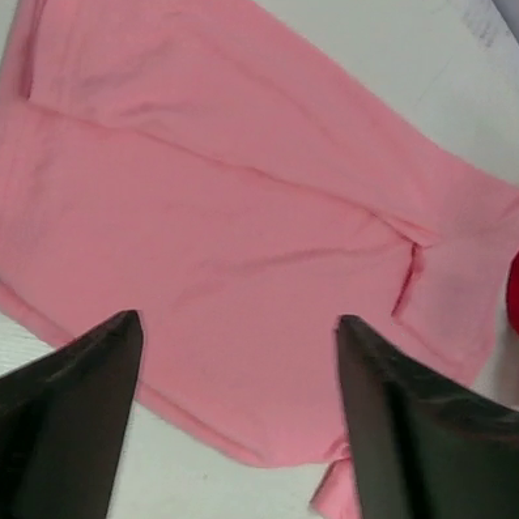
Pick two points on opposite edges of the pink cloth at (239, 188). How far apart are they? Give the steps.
True size ≈ 23.8 cm
Edge pixels: (147, 328), (326, 58)
Size in pixels = √((326 - 147)² + (328 - 58)²) = 324 px
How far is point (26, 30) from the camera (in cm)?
25.3
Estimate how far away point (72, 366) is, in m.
0.101
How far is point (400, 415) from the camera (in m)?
0.084
